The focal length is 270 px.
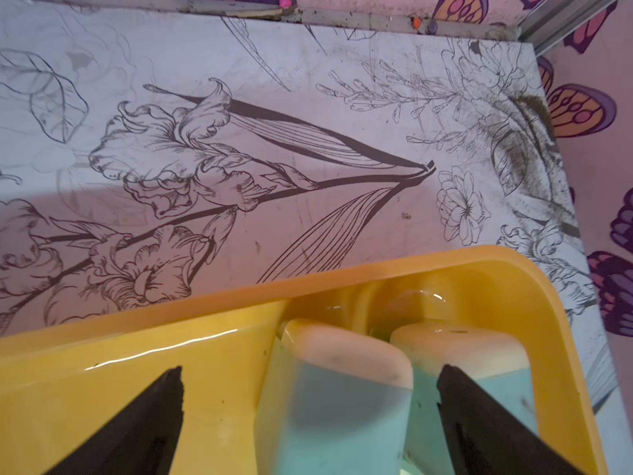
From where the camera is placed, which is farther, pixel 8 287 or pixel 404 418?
pixel 8 287

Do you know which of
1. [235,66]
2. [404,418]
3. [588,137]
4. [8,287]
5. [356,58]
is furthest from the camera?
[588,137]

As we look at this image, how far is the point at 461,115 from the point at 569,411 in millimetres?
222

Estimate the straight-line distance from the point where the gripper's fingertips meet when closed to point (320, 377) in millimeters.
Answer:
12

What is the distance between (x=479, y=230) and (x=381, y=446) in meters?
0.198

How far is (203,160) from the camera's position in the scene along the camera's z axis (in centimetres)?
18.1

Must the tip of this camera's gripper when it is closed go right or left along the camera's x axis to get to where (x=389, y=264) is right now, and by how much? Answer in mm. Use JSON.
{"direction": "right", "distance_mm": 36}

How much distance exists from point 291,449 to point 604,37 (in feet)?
1.463

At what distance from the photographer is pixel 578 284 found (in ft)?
0.875

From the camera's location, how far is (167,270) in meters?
0.167

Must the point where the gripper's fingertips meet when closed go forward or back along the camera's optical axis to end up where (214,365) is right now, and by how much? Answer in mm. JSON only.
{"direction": "forward", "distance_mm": 70}

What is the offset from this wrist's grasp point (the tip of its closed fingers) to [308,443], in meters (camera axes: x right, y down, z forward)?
(-0.002, 0.024, 0.007)

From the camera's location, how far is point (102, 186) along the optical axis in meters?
0.163

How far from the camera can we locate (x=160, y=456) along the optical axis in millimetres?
84

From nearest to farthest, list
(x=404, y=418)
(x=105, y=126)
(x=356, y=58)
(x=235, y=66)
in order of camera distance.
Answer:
1. (x=404, y=418)
2. (x=105, y=126)
3. (x=235, y=66)
4. (x=356, y=58)

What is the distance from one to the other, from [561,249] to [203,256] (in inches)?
12.92

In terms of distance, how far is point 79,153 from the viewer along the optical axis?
0.161 metres

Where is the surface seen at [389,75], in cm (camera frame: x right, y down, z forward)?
(6.4, -13.3, 23.5)

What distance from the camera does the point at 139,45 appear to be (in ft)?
0.588

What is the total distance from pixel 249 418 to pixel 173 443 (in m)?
0.088

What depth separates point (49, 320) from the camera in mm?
147

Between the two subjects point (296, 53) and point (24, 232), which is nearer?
point (24, 232)

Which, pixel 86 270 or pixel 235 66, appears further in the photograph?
pixel 235 66

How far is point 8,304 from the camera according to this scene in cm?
14.3

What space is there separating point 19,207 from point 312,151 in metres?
0.183

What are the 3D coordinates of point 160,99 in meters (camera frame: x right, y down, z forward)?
(-0.107, -0.087, 0.178)

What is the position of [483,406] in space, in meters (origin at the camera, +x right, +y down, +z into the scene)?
(0.047, 0.044, 0.077)
